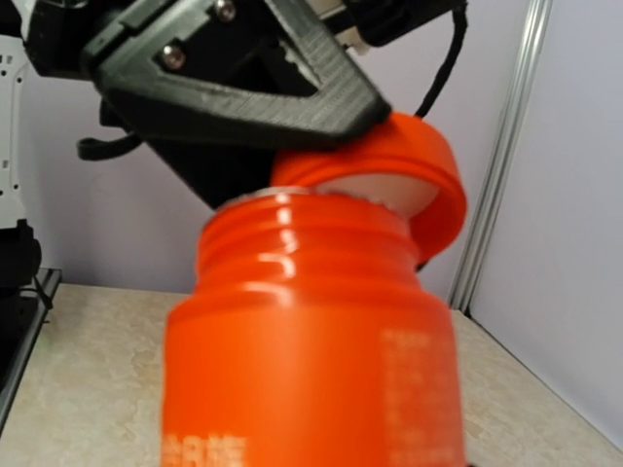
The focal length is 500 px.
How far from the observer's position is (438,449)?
0.209ft

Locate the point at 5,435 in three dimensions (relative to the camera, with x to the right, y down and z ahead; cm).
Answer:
(-27.5, 18.4, 39.3)

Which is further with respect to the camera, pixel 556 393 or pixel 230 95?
pixel 556 393

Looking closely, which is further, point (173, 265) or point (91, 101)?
point (173, 265)

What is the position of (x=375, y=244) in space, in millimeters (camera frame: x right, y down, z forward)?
(11, 2, 77)

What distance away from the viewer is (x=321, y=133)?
0.344 feet

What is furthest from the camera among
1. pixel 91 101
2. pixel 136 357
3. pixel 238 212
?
pixel 91 101

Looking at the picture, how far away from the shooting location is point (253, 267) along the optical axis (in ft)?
0.24

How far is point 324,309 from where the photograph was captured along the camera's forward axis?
0.06 m

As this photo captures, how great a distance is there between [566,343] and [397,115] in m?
0.74

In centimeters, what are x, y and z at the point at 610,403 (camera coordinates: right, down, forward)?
(42.8, 23.9, 61.4)

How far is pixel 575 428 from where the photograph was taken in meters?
0.59

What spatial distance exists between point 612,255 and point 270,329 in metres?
0.74

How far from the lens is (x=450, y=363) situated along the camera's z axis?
0.07 meters

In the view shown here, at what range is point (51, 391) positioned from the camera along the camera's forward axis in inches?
18.45

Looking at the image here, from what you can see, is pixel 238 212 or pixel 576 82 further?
pixel 576 82

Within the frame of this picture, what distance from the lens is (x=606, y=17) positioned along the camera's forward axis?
676 millimetres

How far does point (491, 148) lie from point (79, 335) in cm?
76.2

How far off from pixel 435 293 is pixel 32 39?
0.86 m

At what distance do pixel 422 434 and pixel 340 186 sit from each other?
6.2 centimetres

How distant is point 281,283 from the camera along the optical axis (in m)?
0.07

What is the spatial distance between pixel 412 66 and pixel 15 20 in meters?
0.60

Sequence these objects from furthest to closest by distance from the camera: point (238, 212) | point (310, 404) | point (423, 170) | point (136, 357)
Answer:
point (136, 357)
point (423, 170)
point (238, 212)
point (310, 404)
